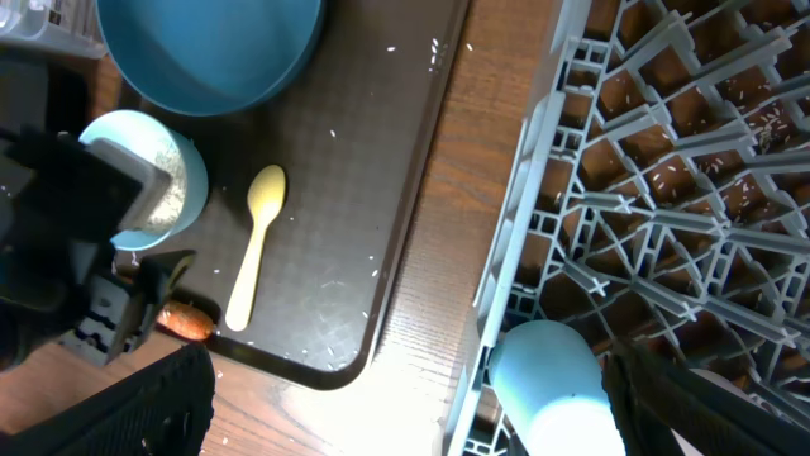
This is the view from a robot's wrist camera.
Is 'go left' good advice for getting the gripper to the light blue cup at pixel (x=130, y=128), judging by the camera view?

yes

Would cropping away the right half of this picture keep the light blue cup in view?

yes

